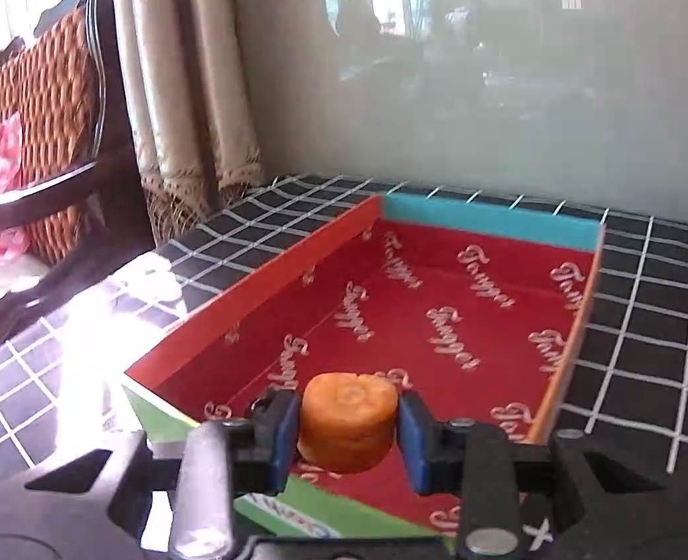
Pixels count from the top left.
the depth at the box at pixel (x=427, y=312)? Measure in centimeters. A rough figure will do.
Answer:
32 centimeters.
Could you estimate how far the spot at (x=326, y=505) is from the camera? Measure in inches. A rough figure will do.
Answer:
5 inches.
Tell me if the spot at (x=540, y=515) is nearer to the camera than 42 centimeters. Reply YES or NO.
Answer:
YES.
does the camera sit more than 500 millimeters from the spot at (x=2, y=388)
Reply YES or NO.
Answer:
NO.
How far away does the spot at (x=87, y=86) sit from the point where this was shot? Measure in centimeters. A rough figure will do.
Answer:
69 centimeters.
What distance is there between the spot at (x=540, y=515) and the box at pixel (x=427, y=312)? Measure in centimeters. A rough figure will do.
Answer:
17 centimeters.
